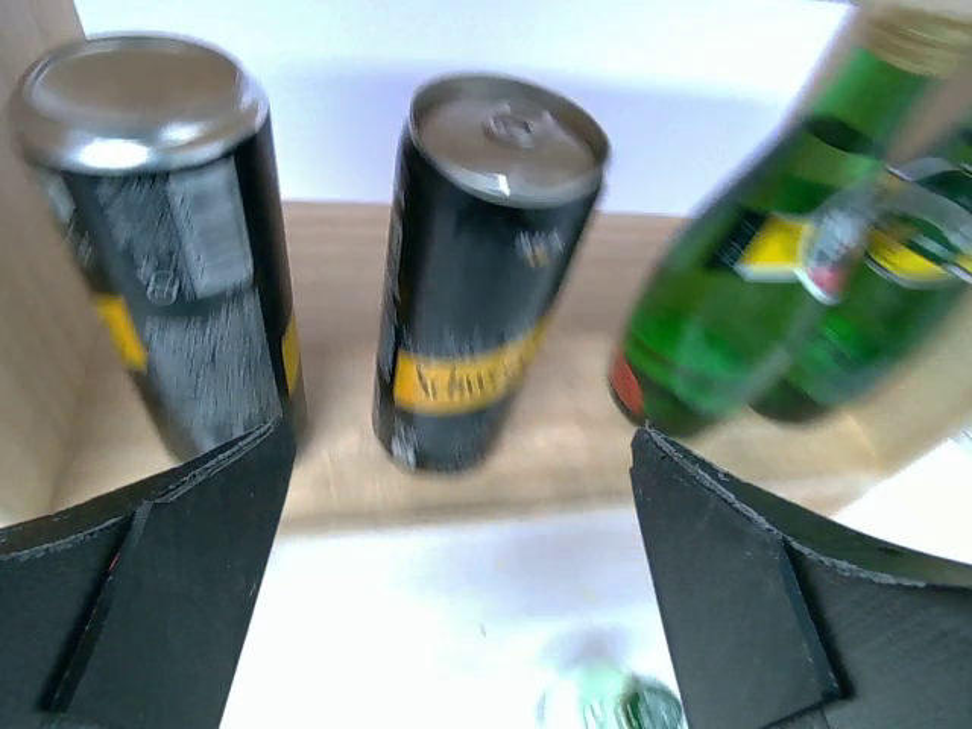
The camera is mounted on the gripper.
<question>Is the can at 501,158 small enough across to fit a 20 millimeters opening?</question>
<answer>No.</answer>
